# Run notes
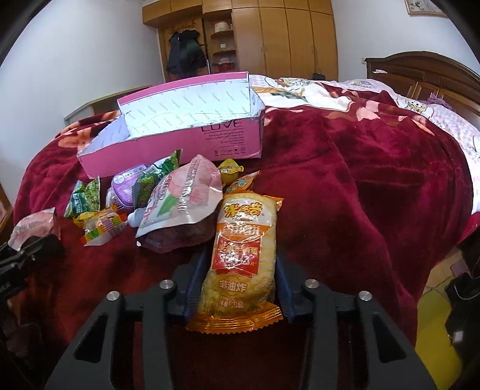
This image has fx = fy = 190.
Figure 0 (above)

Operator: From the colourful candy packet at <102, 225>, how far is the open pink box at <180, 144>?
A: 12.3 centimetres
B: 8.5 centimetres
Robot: A
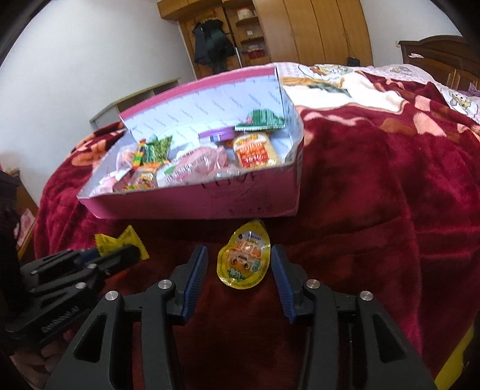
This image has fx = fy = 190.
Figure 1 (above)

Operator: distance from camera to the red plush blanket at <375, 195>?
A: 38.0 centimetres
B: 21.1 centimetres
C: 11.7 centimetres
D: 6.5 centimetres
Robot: C
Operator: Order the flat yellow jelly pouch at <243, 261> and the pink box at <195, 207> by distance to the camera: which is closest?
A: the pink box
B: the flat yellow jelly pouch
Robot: B
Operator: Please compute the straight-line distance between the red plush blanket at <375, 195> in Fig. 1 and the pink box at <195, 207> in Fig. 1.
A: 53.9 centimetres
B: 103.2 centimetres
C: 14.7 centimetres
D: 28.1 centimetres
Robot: C
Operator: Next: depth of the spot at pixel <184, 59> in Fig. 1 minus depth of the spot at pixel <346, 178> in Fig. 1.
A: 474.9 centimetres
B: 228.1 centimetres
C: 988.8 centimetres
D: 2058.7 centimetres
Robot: B
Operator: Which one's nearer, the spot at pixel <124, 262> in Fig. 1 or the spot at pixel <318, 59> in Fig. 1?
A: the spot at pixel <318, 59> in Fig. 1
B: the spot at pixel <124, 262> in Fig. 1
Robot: B
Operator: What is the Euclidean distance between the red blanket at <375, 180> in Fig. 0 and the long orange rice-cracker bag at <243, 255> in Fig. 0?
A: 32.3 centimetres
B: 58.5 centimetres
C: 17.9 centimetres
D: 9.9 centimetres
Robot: C
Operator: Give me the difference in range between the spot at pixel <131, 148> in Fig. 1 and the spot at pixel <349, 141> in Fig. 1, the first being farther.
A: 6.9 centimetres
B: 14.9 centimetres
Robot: A
